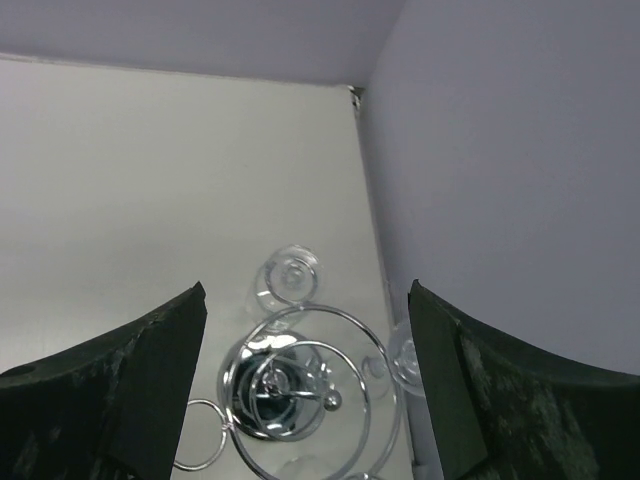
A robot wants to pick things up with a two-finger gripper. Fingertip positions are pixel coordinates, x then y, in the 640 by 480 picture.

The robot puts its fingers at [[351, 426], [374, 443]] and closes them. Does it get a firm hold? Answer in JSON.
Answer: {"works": true}

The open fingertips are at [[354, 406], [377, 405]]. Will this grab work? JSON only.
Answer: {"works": true}

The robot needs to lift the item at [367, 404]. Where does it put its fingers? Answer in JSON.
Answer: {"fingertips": [[352, 414], [379, 421]]}

